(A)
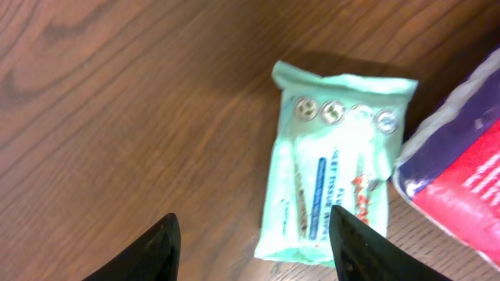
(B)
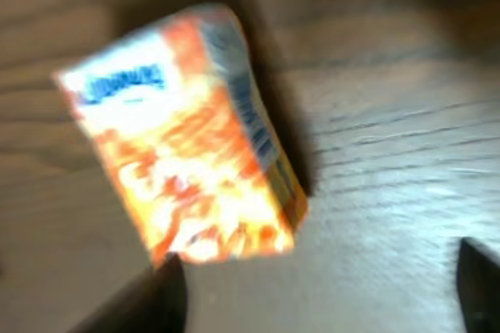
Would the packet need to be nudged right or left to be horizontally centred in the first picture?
left
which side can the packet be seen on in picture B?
left
